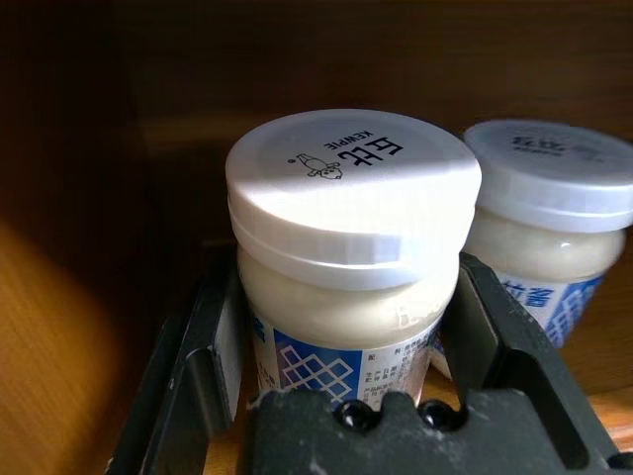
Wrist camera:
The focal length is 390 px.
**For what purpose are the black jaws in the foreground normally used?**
Gripping and holding objects

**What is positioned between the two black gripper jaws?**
A jar with a white lid

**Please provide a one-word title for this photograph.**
Jars

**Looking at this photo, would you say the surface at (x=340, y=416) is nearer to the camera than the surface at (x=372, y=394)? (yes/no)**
yes

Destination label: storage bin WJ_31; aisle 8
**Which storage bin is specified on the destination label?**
The destination label specifies storage bin WJ_31.

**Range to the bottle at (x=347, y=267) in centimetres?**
6.4

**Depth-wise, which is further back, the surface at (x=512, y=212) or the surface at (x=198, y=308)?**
surface at (x=512, y=212)

